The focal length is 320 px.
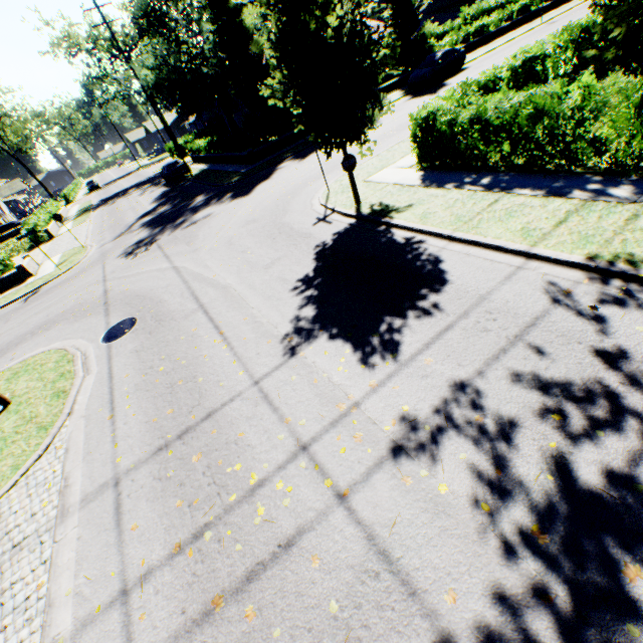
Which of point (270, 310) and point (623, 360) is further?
point (270, 310)

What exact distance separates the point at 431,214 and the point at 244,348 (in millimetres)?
5863

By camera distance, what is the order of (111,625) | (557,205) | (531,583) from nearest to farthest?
(531,583), (111,625), (557,205)

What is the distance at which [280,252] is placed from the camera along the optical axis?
397 inches

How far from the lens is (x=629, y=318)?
14.6 ft

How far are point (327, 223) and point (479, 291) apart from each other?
6137mm

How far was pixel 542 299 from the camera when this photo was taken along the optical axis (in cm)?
522

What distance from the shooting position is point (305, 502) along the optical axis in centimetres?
401

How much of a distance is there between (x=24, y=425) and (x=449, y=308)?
9.53 metres

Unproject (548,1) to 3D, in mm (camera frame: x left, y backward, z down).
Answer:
(-23519, -33375, -33219)

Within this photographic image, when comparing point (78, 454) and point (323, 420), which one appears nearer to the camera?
point (323, 420)

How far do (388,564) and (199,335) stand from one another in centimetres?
630

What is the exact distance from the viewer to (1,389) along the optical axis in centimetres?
912

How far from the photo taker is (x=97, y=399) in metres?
7.27

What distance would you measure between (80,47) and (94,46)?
3.57m

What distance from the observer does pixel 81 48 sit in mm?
42031

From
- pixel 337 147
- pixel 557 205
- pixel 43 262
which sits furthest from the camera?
pixel 43 262

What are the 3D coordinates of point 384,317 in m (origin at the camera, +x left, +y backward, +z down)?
(-1.20, -6.14, -0.07)

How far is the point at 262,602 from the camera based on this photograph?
3385 millimetres

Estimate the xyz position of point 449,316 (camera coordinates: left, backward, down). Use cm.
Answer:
(-223, -560, -8)

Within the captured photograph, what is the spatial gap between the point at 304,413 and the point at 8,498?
5.67m

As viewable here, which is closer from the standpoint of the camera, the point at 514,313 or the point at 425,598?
the point at 425,598

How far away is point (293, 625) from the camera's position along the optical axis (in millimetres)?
3160
